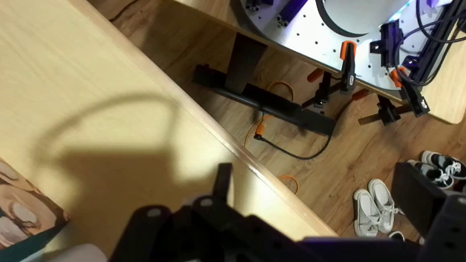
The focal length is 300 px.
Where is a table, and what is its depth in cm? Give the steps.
Pixel: (60, 60)
Endpoints: (44, 250), (188, 95)
Size in pixels = √((188 - 44)² + (250 - 95)²) = 212 px
Actual size ≈ 35.6 cm
Depth = focal length · actual size / size in pixels = 300 · 35.6 / 212 = 50.4 cm
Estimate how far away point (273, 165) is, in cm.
134.4
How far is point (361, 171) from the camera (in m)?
1.398
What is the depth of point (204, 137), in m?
0.555
